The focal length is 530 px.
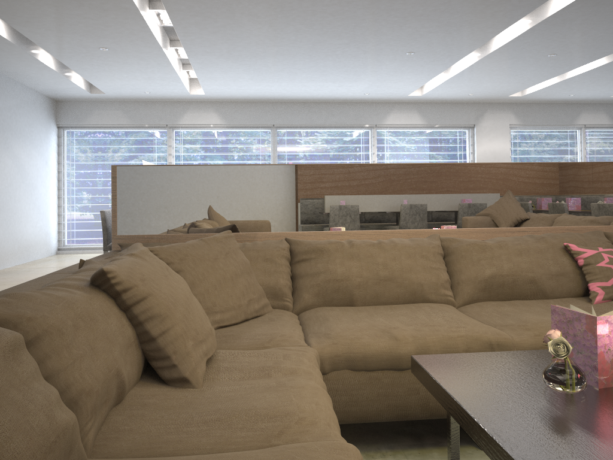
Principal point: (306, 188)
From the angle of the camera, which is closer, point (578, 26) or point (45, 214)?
point (578, 26)

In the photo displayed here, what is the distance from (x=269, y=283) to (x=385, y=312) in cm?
48

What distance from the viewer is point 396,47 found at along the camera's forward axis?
5828 mm

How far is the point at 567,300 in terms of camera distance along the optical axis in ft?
7.22

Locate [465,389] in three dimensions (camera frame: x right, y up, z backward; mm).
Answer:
(354, -447, -1180)

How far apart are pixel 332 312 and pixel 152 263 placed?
2.63 feet

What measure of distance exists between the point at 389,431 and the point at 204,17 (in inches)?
156

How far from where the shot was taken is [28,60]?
20.3ft

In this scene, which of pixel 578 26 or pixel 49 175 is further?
pixel 49 175

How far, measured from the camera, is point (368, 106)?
9.15 meters

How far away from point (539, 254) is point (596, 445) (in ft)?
4.82

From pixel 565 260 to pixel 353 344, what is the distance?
115 centimetres

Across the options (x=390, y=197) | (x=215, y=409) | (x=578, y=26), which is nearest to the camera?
(x=215, y=409)

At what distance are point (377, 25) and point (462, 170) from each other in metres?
2.90

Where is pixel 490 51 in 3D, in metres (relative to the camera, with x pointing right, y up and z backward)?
(2.13, 1.58, -6.12)

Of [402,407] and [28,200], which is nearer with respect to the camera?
[402,407]

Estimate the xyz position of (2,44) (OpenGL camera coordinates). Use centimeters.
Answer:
(-317, 150, -552)

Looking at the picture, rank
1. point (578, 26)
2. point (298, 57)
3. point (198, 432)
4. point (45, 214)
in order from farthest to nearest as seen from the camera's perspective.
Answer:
point (45, 214) → point (298, 57) → point (578, 26) → point (198, 432)

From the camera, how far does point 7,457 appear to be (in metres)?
0.61

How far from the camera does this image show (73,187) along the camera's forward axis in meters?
8.80

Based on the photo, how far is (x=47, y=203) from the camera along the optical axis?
8.24 metres

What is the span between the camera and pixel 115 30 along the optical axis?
5146mm

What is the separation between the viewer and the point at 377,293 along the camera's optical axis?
2.16 metres
